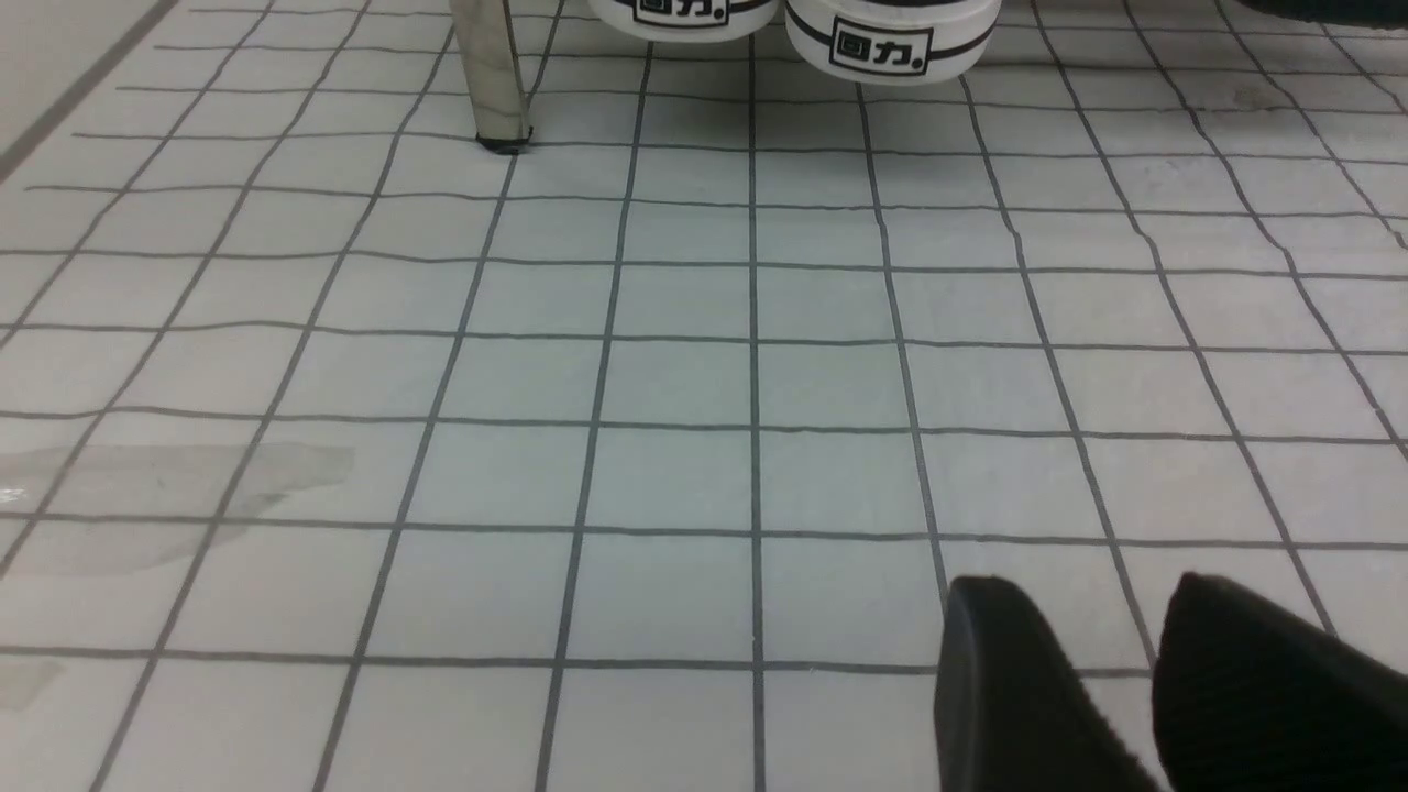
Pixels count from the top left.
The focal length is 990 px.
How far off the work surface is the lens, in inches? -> 8.5 inches
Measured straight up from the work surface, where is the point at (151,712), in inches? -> 0.0 inches
